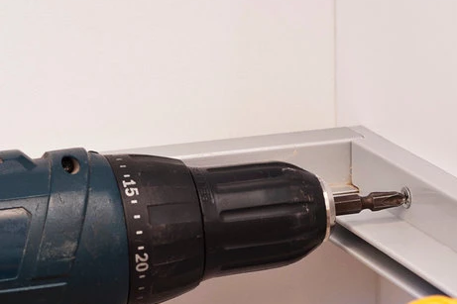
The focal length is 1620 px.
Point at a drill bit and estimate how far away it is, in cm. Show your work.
Pixel: (369, 201)
Endpoints: (334, 205), (408, 197)
Apparent size = √((408 - 334)² + (205 - 197)²) = 74 px
Real size ≈ 3.0 cm
Depth = focal length · real size / apparent size = 1620 · 3.0 / 74 = 65.7 cm
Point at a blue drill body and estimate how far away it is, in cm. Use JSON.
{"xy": [17, 282], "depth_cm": 58.2}
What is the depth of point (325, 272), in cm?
77.4
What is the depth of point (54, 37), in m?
0.727
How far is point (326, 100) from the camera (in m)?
0.764
